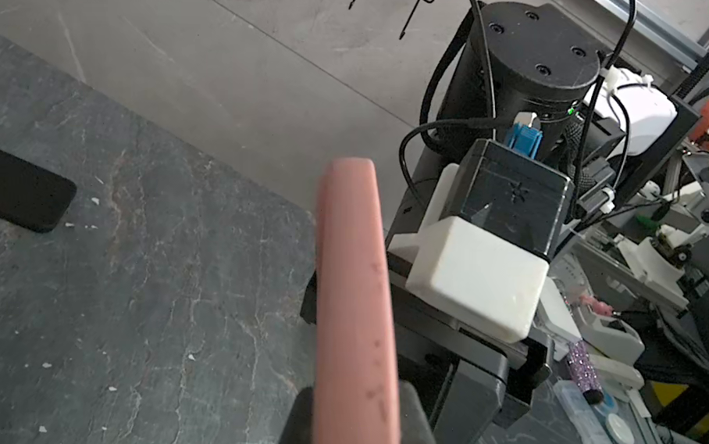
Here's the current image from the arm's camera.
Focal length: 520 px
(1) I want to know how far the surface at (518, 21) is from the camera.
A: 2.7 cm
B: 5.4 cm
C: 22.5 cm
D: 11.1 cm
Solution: C
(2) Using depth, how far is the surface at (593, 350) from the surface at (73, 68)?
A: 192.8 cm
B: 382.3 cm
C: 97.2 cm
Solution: C
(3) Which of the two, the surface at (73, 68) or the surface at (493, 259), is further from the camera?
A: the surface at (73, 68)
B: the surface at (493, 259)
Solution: A
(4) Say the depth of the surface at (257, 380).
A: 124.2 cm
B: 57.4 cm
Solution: B
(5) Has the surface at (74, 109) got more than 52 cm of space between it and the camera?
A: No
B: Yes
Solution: B
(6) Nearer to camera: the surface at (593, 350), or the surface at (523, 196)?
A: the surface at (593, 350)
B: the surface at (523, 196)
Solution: B
